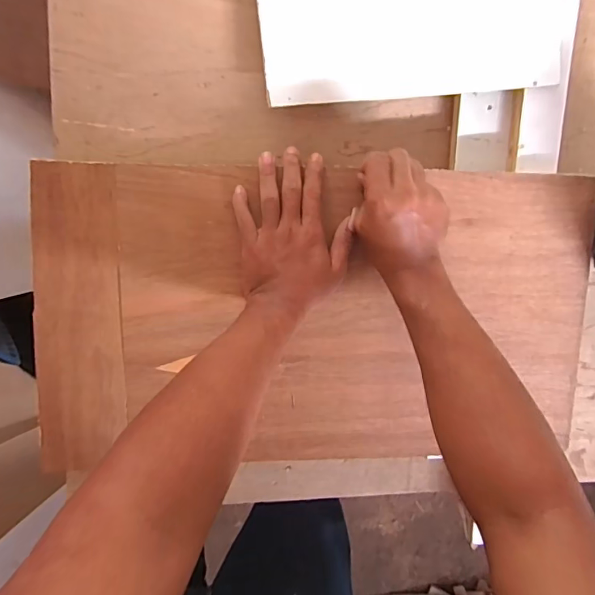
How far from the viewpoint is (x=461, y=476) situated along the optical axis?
1.293 feet

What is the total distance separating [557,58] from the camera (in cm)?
48.8

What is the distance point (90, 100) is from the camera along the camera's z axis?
0.465 m

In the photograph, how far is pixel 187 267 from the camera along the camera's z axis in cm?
48.5

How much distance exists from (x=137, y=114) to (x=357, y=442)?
445mm

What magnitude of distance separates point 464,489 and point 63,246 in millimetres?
453

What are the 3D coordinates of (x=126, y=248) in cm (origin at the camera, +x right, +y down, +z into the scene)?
(-18.3, -5.3, 48.2)

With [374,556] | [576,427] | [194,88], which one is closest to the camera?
[194,88]

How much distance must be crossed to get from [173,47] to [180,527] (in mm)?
448

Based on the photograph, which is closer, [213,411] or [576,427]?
[213,411]

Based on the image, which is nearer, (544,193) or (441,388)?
(441,388)

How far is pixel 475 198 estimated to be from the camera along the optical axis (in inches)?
19.92

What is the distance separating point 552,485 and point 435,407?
0.355 ft

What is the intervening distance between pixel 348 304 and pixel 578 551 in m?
0.295

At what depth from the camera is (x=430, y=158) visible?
54.8 centimetres

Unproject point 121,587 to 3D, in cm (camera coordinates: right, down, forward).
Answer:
(-9.0, 14.8, 23.4)

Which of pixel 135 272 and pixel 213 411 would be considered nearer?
pixel 213 411

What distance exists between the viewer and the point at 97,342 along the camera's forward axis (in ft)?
1.624

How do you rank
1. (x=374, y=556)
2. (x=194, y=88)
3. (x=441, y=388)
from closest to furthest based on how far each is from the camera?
(x=441, y=388)
(x=194, y=88)
(x=374, y=556)

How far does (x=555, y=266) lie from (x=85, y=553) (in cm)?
52.5

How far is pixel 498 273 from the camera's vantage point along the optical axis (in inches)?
20.55

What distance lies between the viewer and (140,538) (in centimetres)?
25.9

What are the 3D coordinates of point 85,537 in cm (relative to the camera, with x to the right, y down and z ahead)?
(-11.6, 13.1, 24.9)
